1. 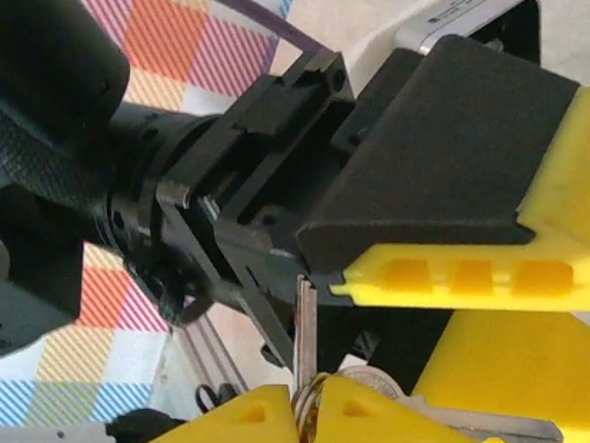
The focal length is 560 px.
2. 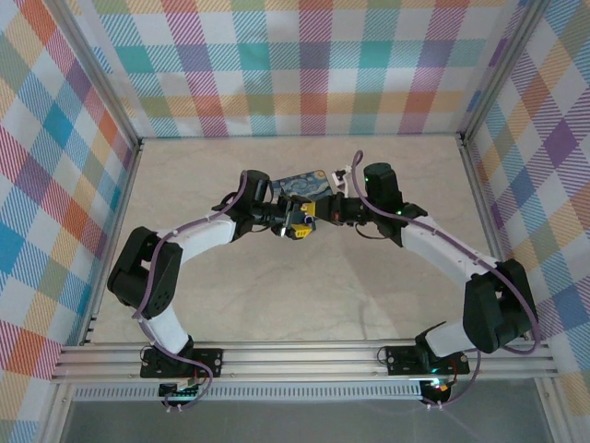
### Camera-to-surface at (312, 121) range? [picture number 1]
128 millimeters

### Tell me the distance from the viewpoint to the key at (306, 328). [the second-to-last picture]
101 millimeters

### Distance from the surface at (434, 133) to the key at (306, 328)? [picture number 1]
43 millimeters

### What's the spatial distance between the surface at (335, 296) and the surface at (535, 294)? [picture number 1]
36 millimeters

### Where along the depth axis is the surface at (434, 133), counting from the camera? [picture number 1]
103 millimeters

